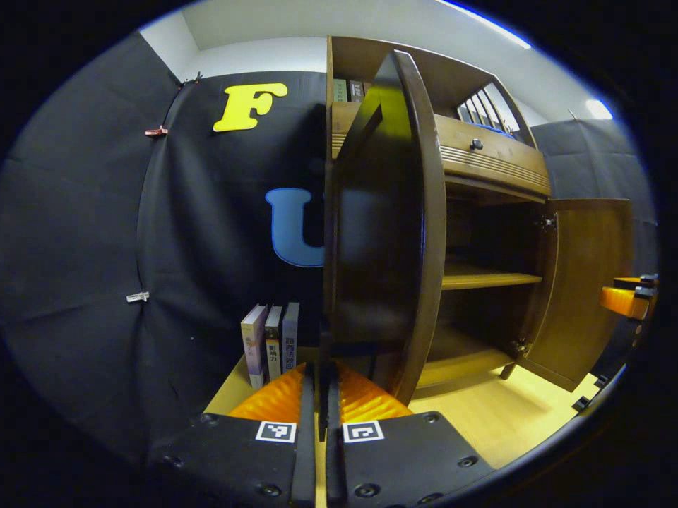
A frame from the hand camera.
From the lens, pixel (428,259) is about 0.100 m away.
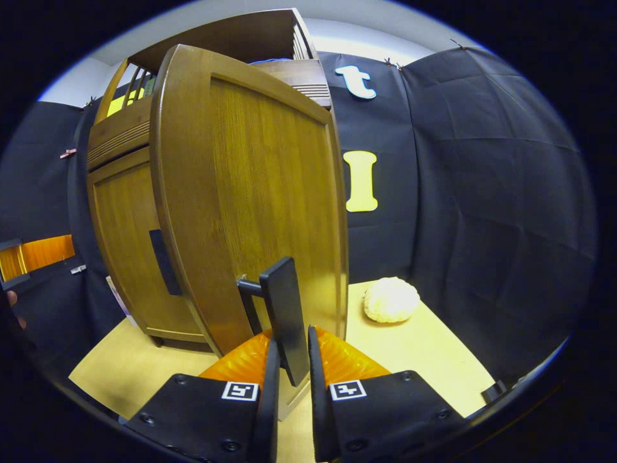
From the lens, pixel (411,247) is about 1.030 m away.
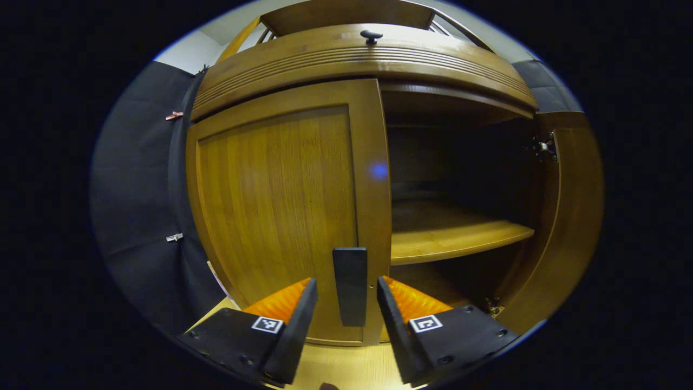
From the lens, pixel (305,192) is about 0.174 m away.
